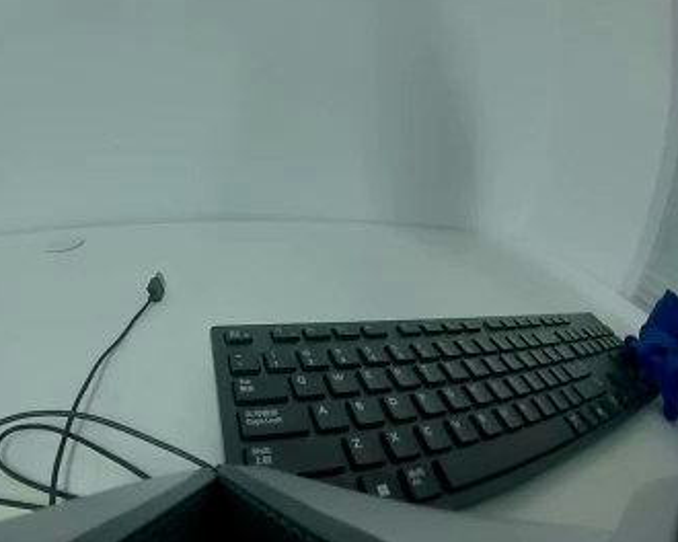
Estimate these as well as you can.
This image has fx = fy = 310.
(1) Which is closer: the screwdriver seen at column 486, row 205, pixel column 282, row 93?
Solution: There isn't a screwdriver in this view.
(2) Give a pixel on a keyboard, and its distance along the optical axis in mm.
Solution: column 424, row 395, 187 millimetres
